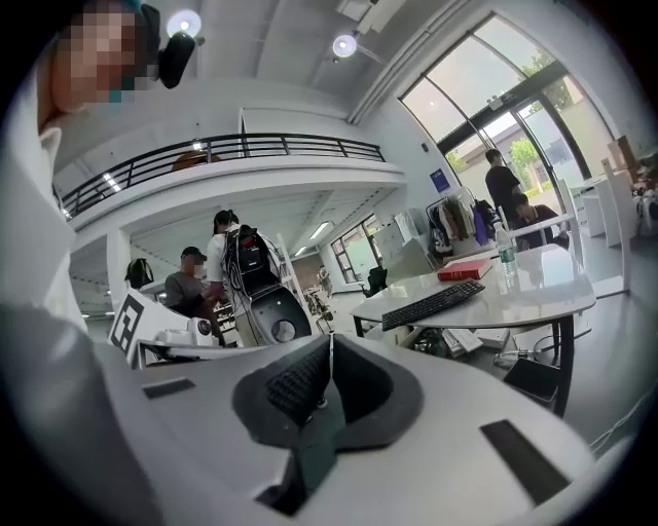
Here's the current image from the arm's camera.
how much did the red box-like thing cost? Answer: i can't tell its price from a photo.
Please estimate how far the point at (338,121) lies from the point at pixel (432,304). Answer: Just about 469 centimetres.
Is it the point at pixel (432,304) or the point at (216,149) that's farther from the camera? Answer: The point at (216,149) is further.
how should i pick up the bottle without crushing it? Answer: grip it gently around the middle and keep it upright
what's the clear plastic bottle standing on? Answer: the white table
